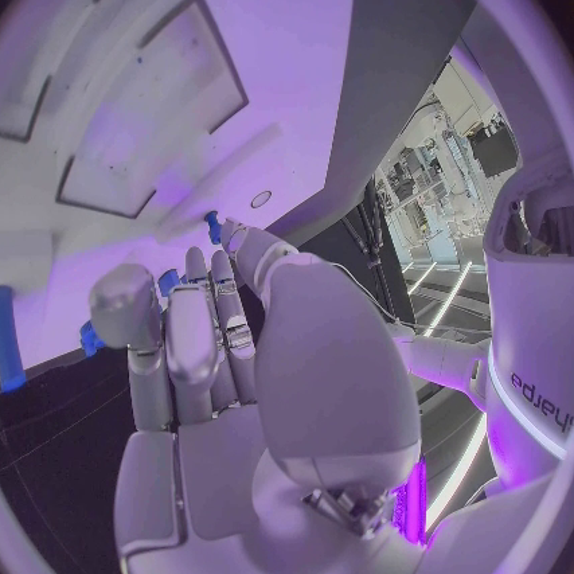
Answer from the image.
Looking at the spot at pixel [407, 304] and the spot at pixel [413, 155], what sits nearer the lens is the spot at pixel [407, 304].
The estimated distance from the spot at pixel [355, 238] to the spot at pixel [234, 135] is 65.8 cm.
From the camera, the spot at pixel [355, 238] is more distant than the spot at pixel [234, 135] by 58.3 cm.
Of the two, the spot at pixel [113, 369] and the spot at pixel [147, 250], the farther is the spot at pixel [113, 369].
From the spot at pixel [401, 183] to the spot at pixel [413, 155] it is 47.8 cm.
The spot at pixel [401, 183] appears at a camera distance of 277.3 cm.
